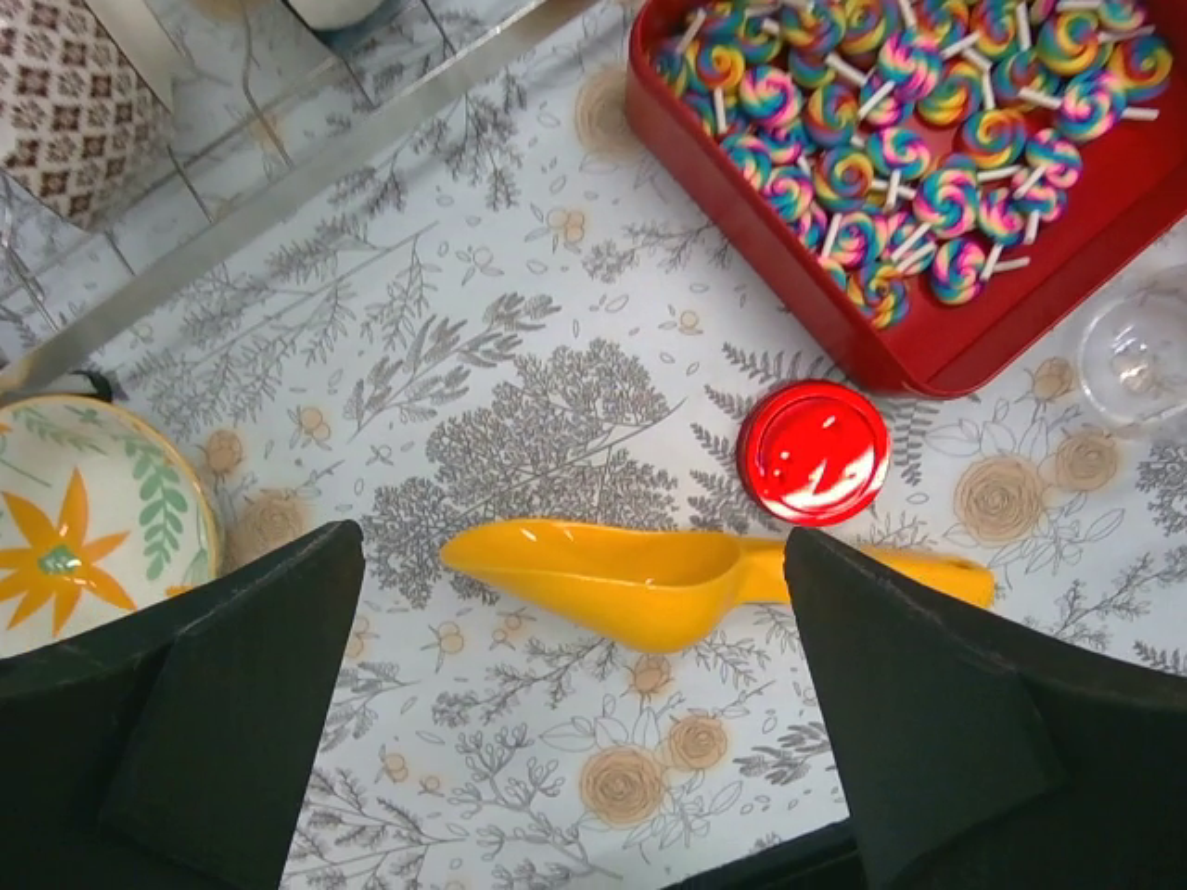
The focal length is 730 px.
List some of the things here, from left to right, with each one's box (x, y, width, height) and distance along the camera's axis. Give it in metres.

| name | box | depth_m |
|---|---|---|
| floral ceramic bowl | [0, 395, 219, 263] | 0.325 |
| brown patterned cup | [0, 0, 171, 228] | 0.215 |
| yellow plastic scoop | [441, 519, 553, 134] | 0.268 |
| red tray | [627, 0, 560, 399] | 0.303 |
| colorful swirl lollipop | [721, 134, 52, 57] | 0.298 |
| red jar lid | [736, 382, 154, 145] | 0.310 |
| colorful swirl lollipop | [738, 65, 63, 65] | 0.295 |
| colorful swirl lollipop | [762, 167, 52, 55] | 0.299 |
| colorful swirl lollipop | [803, 83, 54, 65] | 0.296 |
| colorful swirl lollipop | [814, 146, 61, 65] | 0.297 |
| colorful swirl lollipop | [829, 211, 56, 58] | 0.303 |
| colorful swirl lollipop | [848, 261, 61, 69] | 0.305 |
| colorful swirl lollipop | [866, 128, 67, 54] | 0.297 |
| colorful swirl lollipop | [916, 59, 67, 69] | 0.297 |
| colorful swirl lollipop | [929, 239, 58, 67] | 0.302 |
| colorful swirl lollipop | [959, 109, 68, 62] | 0.298 |
| colorful swirl lollipop | [1037, 9, 63, 69] | 0.285 |
| colorful swirl lollipop | [1055, 72, 73, 71] | 0.289 |
| colorful swirl lollipop | [1107, 35, 65, 69] | 0.292 |

